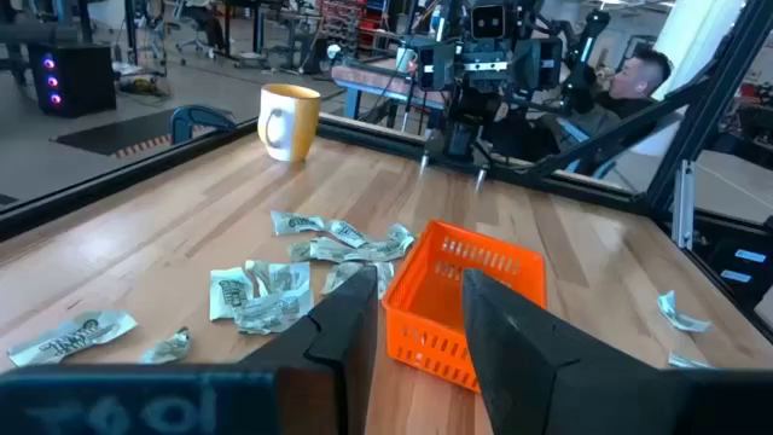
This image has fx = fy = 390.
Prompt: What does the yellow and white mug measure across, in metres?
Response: Around 0.086 m.

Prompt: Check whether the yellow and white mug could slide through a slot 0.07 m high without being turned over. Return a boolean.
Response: False

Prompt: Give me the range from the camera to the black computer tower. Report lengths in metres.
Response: Around 2.860 m.

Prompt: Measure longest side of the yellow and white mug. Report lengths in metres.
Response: Around 0.124 m.

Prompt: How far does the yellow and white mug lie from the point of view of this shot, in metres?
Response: Around 0.581 m.

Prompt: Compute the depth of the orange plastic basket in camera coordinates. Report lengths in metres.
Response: Around 0.357 m.

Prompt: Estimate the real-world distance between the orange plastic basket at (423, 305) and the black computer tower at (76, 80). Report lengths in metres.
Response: Around 3.606 m.

